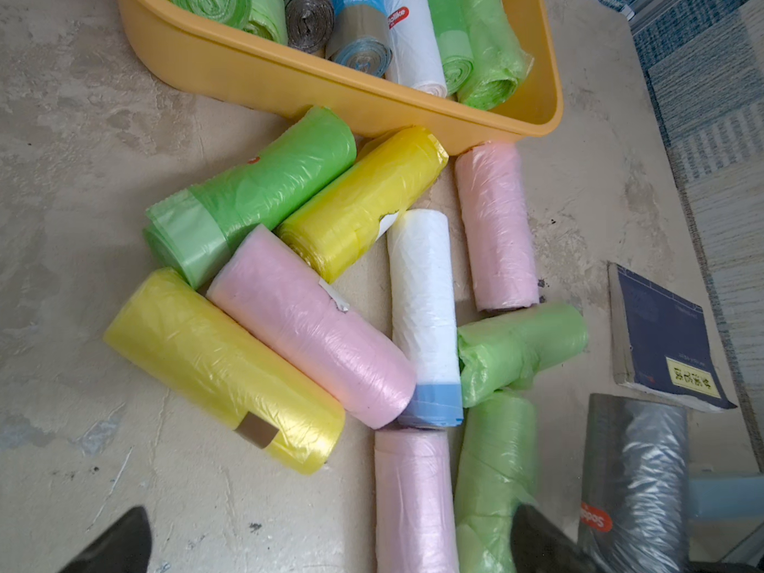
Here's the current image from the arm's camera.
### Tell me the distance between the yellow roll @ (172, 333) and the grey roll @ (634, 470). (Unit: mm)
About 253 mm.

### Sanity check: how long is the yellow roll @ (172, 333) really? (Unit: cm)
close to 12.5 cm

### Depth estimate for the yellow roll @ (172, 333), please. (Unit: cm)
Depth: 17.7 cm.

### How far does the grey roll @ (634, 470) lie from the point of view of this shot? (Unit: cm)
20.0 cm.

